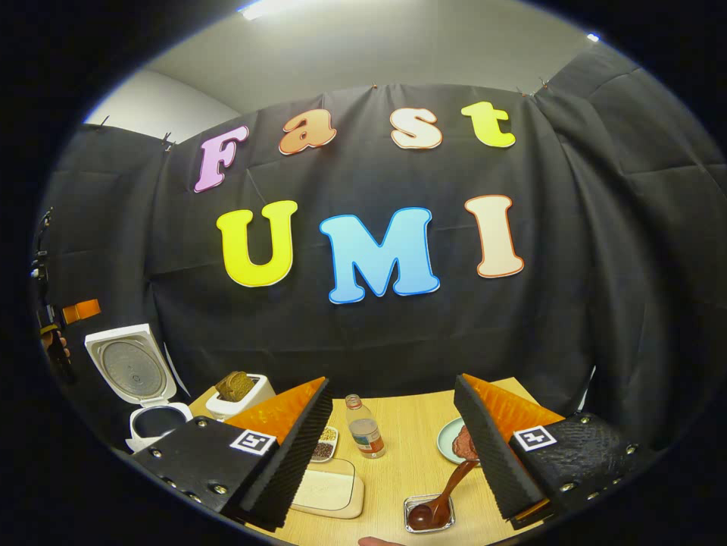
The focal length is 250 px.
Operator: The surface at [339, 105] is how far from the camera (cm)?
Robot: 82.4 centimeters
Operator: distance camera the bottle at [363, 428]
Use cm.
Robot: 39.9 centimeters
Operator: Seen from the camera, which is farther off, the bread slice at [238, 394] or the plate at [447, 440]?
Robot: The bread slice
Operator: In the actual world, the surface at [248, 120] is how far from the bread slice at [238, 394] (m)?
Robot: 1.234 meters
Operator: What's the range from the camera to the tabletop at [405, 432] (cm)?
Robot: 49.9 centimeters
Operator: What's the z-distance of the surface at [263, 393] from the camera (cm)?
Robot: 57.1 centimeters
